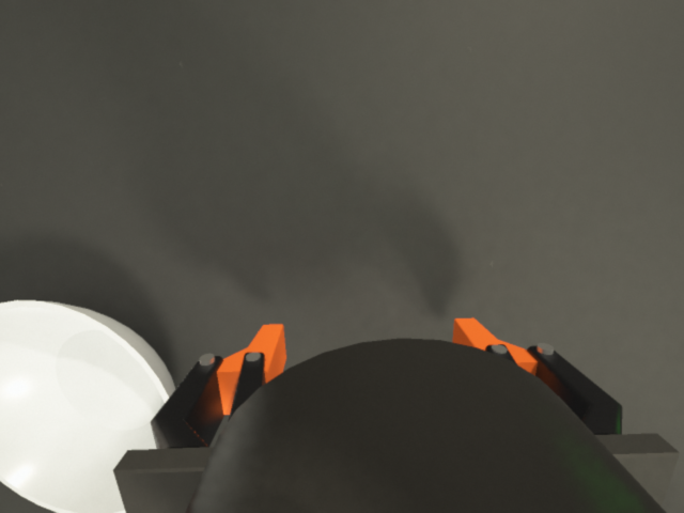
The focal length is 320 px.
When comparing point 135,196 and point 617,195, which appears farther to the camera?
point 135,196

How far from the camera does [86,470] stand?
17.4 centimetres

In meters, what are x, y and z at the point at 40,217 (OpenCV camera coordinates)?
(-0.149, -0.019, 0.160)

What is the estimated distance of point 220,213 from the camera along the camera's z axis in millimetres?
149

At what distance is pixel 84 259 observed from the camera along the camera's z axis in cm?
16.3

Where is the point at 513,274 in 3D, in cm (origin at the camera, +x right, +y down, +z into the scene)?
(7.5, 0.8, 14.1)

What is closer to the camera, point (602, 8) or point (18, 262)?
point (602, 8)

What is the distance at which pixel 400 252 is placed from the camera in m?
0.14

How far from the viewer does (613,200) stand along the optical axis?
130mm

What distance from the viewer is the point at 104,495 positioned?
166 millimetres

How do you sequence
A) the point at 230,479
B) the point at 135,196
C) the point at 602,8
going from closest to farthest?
the point at 230,479 → the point at 602,8 → the point at 135,196

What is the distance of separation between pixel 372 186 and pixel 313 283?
0.05 metres

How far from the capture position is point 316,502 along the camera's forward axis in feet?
0.11

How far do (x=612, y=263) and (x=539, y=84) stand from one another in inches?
3.11

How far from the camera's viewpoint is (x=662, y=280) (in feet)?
0.44

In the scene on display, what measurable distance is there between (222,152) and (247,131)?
1.4 cm

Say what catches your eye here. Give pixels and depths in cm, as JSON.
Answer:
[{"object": "bowl", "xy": [73, 403], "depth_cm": 18.1}]

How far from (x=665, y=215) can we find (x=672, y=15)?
0.07m
